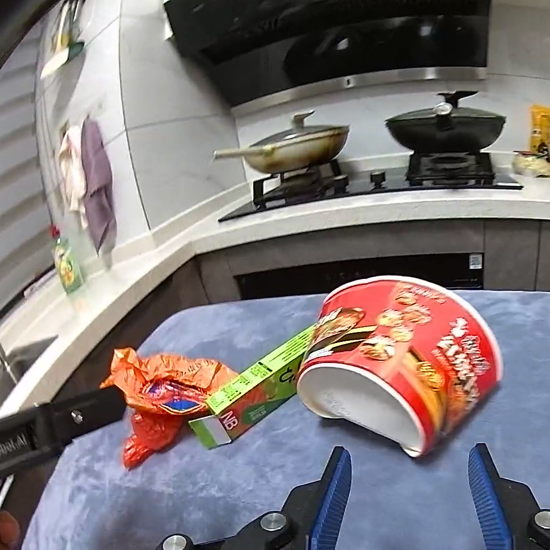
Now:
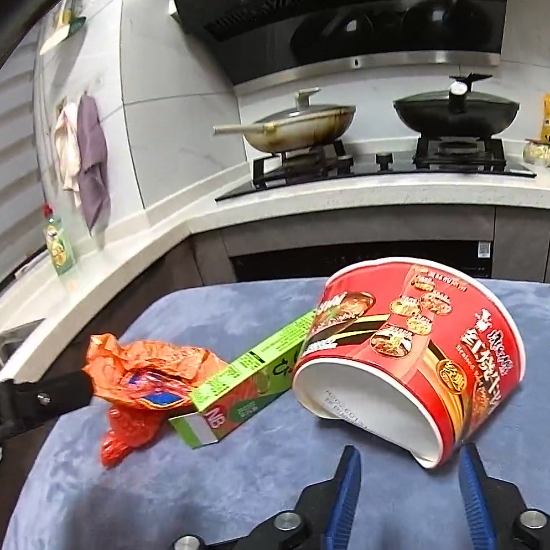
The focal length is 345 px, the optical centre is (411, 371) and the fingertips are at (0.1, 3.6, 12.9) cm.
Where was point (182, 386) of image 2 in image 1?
[198, 394]
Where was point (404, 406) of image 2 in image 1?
[392, 403]
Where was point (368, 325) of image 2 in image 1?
[358, 335]
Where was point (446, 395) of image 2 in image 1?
[424, 392]
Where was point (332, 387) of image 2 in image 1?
[330, 389]
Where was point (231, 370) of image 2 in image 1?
[242, 378]
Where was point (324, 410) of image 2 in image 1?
[325, 411]
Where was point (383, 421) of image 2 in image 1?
[376, 418]
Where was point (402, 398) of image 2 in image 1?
[388, 396]
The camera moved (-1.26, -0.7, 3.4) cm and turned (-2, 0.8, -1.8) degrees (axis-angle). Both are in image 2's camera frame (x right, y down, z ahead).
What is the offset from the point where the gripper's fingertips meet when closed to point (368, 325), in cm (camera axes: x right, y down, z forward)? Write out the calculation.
Match in image 1: (358, 335)
Lens distortion: small
With the camera's turn undone = (358, 335) rotated by (2, -0.8, 1.8) degrees = (354, 321)
Parallax in x = 354 - 368 = -14 px
Pixels from centre = 354 - 411 = -57 px
Depth = (focal length * move right - pixels from centre * move ahead) / parallax = (345 * (-1.26) - (-57) * 3.4) / (-14) = (-434.7 - (-193.8)) / (-14) = -240.9 / (-14) = 17.2 cm
Right of the camera = (x - centre x) * depth / focal length = (368 - 411) * 17.2 / 345 = -2.1 cm
Down from the camera = (y - centre y) * depth / focal length = (325 - 371) * 17.2 / 345 = -2.3 cm
From the fingertips = (right, down, depth) - fingertips = (-2.1, -2.3, 17.2) - (0.1, 3.6, 12.9) = (-2.2, -5.9, 4.3) cm
Would the fingertips close on that exact spot? no
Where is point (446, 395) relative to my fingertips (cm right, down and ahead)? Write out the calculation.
Match in image 1: (424, 392)
Lens distortion: small
With the camera's turn undone = (424, 392) rotated by (2, -0.8, 1.8) degrees = (419, 380)
Parallax in x = 419 - 446 = -27 px
Pixels from centre = 419 - 411 = 8 px
Depth = (focal length * move right - pixels from centre * move ahead) / parallax = (345 * (-1.26) - 8 * 3.4) / (-27) = (-434.7 - 27.2) / (-27) = -461.9 / (-27) = 17.1 cm
Right of the camera = (x - centre x) * depth / focal length = (446 - 411) * 17.1 / 345 = 1.7 cm
Down from the camera = (y - centre y) * depth / focal length = (395 - 371) * 17.1 / 345 = 1.2 cm
From the fingertips = (right, down, depth) - fingertips = (1.7, 1.2, 17.1) - (0.1, 3.6, 12.9) = (1.6, -2.4, 4.2) cm
Would the fingertips close on that exact spot? no
